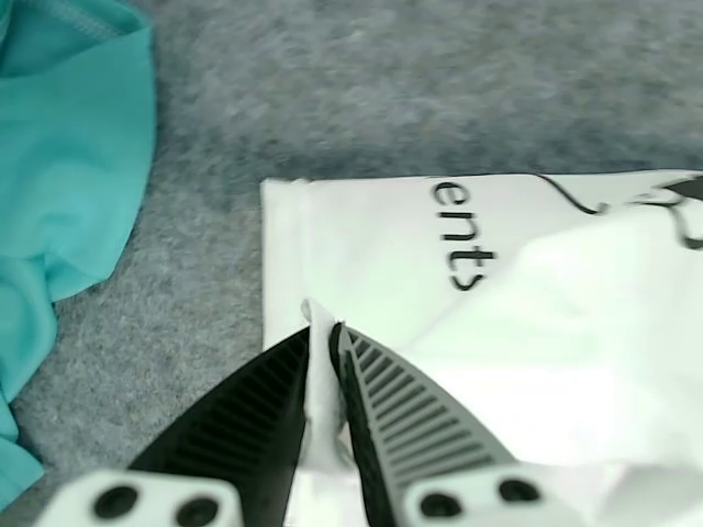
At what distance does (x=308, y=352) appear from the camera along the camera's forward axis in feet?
0.390

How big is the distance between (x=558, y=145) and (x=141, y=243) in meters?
0.170

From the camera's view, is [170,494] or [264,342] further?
[264,342]

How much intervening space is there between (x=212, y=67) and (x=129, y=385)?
13.8cm

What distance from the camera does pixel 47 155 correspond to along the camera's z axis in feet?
0.597

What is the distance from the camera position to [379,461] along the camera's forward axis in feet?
0.274

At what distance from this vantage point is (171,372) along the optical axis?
216 millimetres

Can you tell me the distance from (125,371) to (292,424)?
0.467 ft

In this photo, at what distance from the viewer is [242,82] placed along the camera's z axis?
0.613 ft

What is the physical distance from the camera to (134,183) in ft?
0.614

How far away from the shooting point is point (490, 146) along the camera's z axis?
0.194 meters

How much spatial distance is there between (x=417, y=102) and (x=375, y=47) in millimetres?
25

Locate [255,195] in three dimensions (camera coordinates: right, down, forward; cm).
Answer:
(-3.8, -2.7, 19.8)

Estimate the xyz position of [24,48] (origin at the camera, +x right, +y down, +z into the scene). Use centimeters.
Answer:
(-11.8, -7.8, 17.9)

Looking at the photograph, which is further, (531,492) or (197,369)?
(197,369)

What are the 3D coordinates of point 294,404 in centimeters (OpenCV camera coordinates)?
(-1.2, 3.0, 10.5)

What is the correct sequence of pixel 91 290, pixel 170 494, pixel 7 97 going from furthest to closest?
1. pixel 91 290
2. pixel 7 97
3. pixel 170 494

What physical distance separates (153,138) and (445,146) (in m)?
0.110

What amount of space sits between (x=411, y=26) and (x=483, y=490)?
163mm

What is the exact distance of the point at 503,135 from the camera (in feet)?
0.634

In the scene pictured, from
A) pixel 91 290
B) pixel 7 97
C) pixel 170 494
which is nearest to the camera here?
pixel 170 494

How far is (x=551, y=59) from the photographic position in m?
0.187
